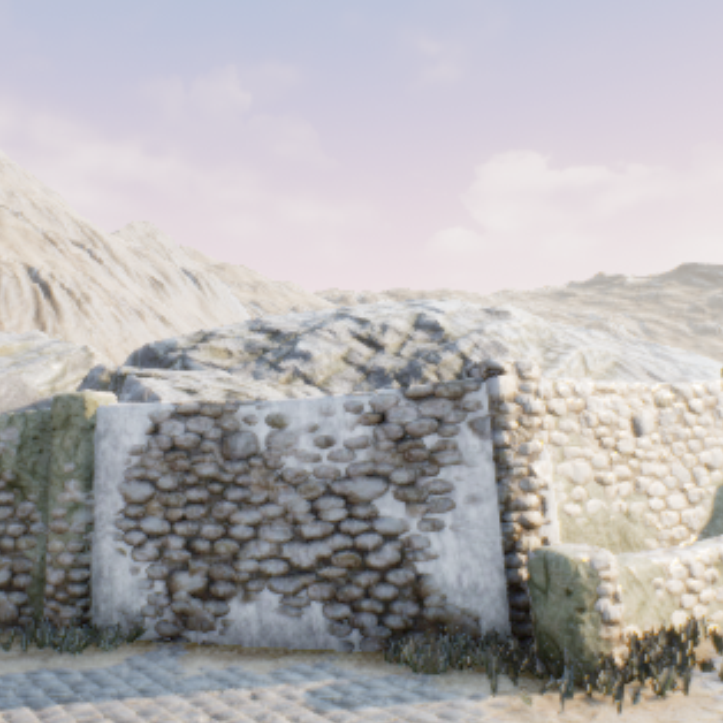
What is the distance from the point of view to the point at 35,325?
42.2 m

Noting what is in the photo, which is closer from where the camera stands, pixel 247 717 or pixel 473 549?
pixel 247 717

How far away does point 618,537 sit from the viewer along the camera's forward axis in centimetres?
989

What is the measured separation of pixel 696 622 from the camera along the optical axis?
9022mm

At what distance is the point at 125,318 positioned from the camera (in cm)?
5024

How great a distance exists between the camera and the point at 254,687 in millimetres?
8080

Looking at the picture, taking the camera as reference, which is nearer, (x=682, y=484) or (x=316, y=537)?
(x=316, y=537)

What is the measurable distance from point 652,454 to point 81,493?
7840mm

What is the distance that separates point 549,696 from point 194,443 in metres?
5.10

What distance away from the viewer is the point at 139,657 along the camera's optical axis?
30.5 feet

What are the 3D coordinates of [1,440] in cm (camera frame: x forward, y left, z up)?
(1097, 537, -112)

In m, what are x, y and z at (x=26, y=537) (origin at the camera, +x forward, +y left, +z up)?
(10.70, 4.77, -2.42)

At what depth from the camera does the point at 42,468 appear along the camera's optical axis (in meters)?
10.7

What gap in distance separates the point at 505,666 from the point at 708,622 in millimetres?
2813

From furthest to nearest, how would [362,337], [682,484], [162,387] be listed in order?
[362,337], [162,387], [682,484]

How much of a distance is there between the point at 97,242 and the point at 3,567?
67.4m

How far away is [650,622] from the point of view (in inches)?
339

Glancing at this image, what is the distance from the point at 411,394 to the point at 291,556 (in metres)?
2.48

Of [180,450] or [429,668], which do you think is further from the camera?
[180,450]

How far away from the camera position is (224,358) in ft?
63.8

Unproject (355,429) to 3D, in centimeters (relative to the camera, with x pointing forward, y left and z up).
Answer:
(935, 10, -78)

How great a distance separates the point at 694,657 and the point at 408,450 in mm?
3489

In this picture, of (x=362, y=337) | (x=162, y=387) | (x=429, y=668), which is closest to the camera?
(x=429, y=668)
